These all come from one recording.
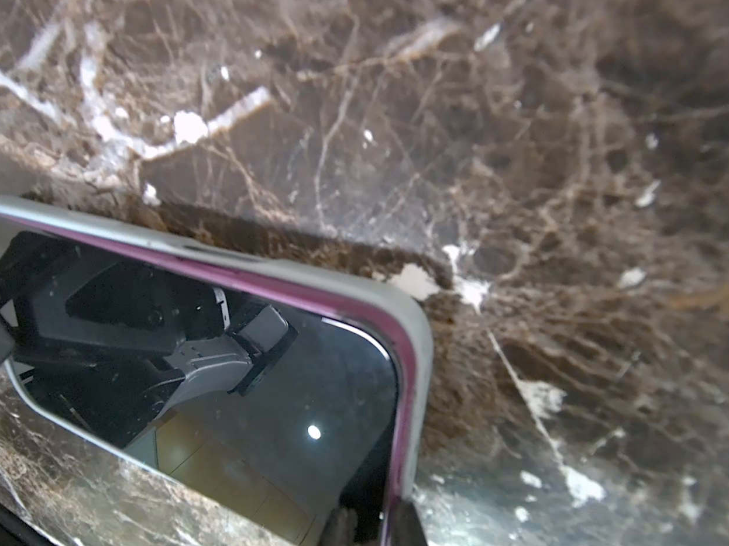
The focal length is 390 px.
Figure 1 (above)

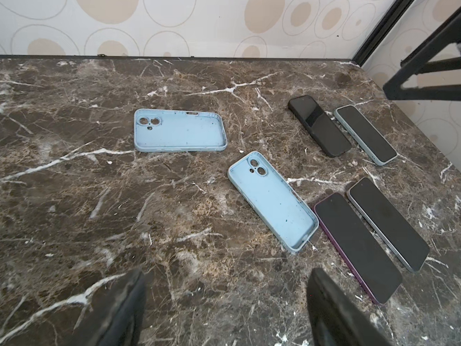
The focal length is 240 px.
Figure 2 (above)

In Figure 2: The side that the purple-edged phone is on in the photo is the right.
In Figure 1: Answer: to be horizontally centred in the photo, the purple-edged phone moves right.
